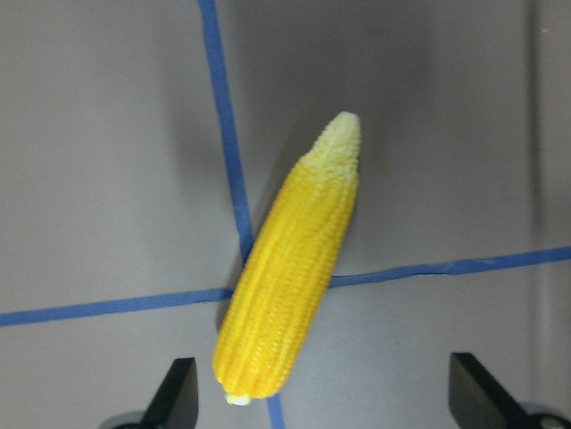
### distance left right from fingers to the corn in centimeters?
1 centimetre left

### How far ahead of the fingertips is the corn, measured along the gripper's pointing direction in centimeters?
~8 centimetres

